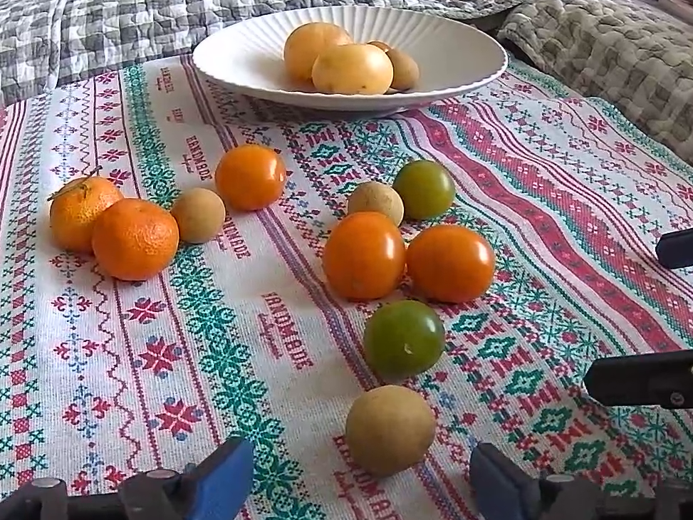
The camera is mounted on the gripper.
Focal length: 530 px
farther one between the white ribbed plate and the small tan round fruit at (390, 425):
the white ribbed plate
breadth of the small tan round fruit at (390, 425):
2.7 centimeters
